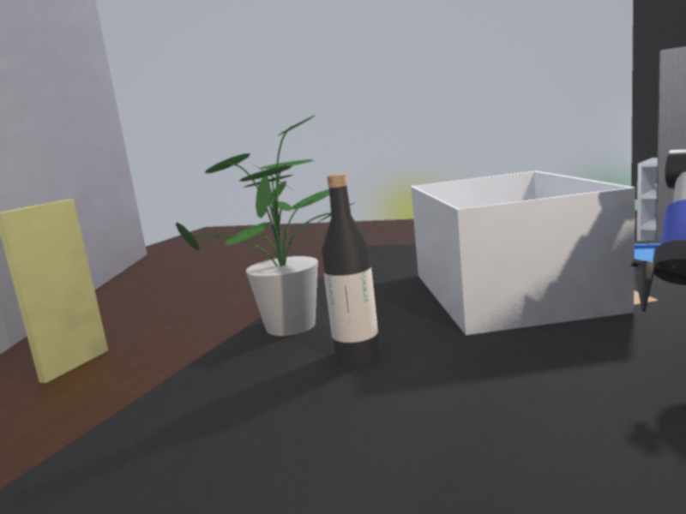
> Check whether the distance from the camera to the spot at (x=47, y=465) exceeds 1 m.
No.
> Check whether the distance from the camera to the spot at (x=252, y=333) exceeds 0.4 m.
Yes.
> Check whether the distance from the camera to the bottle seen at (x=348, y=282) exceeds 0.42 m.
Yes.
> Check whether the distance from the camera to the spot at (x=503, y=251) exceeds 0.5 m.
Yes.
> Check whether the distance from the camera to the spot at (x=679, y=424) exceeds 0.4 m.
Yes.
> Check whether the distance from the camera to the spot at (x=622, y=458) exceeds 0.4 m.
Yes.
> Please identify which of the spot at (x=487, y=406) and the spot at (x=537, y=470) is nearest the camera.
spot at (x=537, y=470)
> Say how far the bottle seen at (x=348, y=282) is from the spot at (x=679, y=424). Answer in m. Just the number.
0.459
